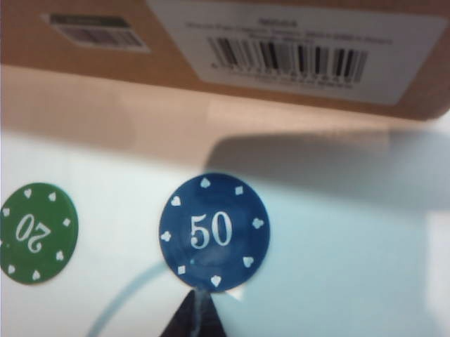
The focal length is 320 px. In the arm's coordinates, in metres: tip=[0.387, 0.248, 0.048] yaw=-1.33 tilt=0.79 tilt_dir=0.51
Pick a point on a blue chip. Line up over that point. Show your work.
Blue chip: at (214, 232)
Going straight down, the gripper lands at: (209, 287)
Error right in the picture ≈ 0.001 m
Error up in the picture ≈ 0.017 m
Picture right, in the arm's axes = (cos(yaw), sin(yaw)) = (cos(-1.33), sin(-1.33)) = (0.238, -0.971)
Picture up, in the arm's axes = (-sin(yaw), cos(yaw)) = (0.971, 0.238)
Move = error right × picture right + error up × picture up = 0.001 × (0.238, -0.971) + 0.017 × (0.971, 0.238) = (0.017, 0.003) m
Target = tip + move = (0.387, 0.248) + (0.017, 0.003) = (0.404, 0.251) m
Distance to move = √(0.017² + 0.003²) = 0.017 m
Lined up before moving (within 0.02 m)? 0.017 < 0.02, so yes
